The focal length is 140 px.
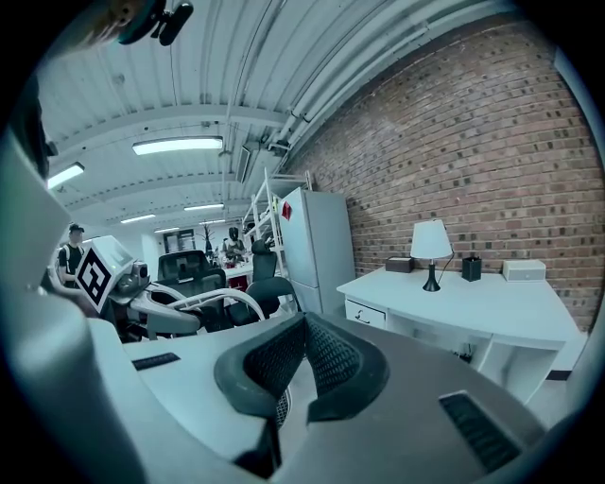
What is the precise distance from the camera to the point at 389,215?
1114mm

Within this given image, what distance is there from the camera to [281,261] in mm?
1616

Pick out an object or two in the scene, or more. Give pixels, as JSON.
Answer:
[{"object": "handle", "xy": [227, 293]}]

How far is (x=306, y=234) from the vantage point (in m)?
1.16

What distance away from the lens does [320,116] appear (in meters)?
1.48

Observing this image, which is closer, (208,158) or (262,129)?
(262,129)

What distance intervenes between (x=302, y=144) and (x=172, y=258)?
7.454 ft

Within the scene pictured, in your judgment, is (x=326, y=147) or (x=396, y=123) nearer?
(x=396, y=123)

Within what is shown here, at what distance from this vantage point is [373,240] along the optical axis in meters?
1.29

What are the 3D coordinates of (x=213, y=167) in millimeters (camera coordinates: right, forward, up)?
(-2040, 2652, 1655)

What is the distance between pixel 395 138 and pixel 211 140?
206.5 cm

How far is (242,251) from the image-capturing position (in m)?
2.65

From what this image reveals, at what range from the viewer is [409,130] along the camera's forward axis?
0.79 meters

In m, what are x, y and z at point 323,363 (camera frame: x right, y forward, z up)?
(0.012, 0.076, -0.079)

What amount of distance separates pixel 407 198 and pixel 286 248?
3.964ft

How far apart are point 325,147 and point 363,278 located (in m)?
1.60

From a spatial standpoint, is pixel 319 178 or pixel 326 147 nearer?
pixel 326 147

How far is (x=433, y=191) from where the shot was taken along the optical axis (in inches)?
30.56
